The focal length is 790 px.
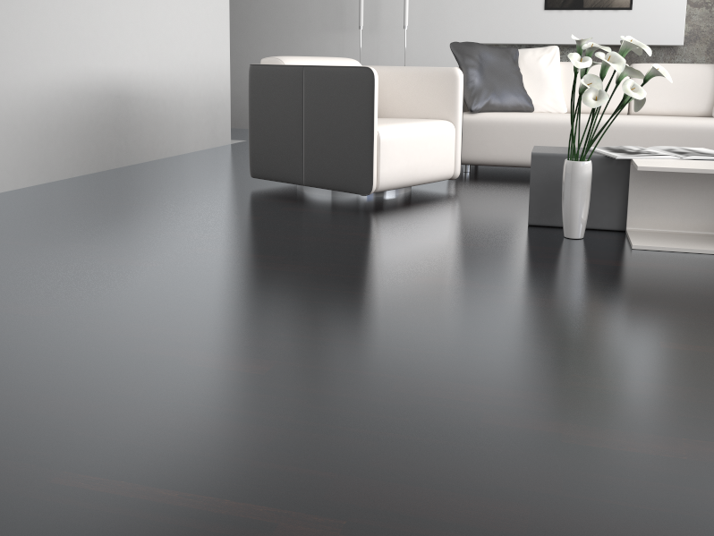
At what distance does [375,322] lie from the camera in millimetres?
2102

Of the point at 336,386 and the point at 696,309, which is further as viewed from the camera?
the point at 696,309

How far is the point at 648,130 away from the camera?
4.53 metres

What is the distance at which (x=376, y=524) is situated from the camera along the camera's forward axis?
1.21m

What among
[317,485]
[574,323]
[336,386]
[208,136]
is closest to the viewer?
[317,485]

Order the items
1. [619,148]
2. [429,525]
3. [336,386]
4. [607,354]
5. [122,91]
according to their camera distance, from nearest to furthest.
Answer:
[429,525] → [336,386] → [607,354] → [619,148] → [122,91]

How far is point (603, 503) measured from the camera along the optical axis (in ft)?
4.17

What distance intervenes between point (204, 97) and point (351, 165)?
255 centimetres

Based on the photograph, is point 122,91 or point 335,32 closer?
point 122,91

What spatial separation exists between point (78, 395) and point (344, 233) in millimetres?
1638

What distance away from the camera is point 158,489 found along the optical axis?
1306 mm

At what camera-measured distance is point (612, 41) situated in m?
6.68

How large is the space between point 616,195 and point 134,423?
7.65 feet

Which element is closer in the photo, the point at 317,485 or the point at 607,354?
the point at 317,485

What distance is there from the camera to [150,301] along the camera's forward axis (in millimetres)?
2266

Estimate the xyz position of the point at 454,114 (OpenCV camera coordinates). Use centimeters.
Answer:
(53, -82, 416)

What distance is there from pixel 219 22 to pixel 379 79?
2.15m

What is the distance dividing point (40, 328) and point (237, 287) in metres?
0.58

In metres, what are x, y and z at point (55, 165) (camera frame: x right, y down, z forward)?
(-1.67, -0.57, 4.37)

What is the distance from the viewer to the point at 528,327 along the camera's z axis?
6.80ft

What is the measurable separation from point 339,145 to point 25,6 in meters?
1.80

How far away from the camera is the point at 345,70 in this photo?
368 cm

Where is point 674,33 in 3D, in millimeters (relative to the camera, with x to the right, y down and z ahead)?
(2719, -2002, 6522)
